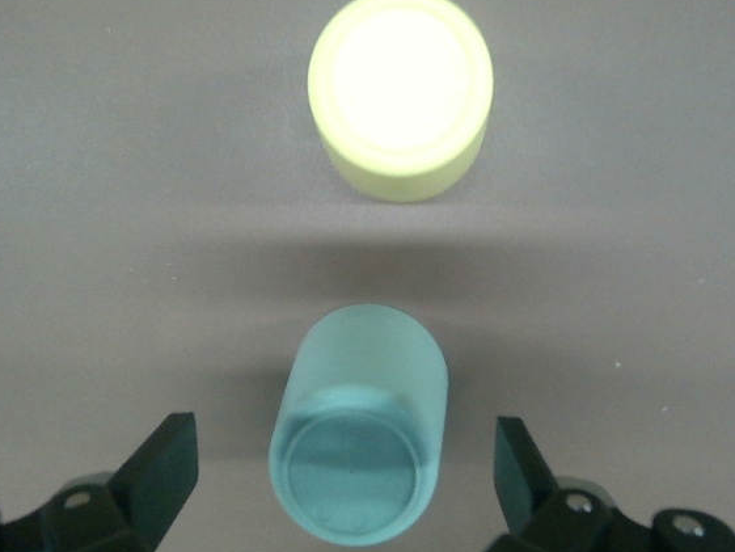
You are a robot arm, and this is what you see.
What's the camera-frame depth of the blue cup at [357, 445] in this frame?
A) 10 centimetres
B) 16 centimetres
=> B) 16 centimetres
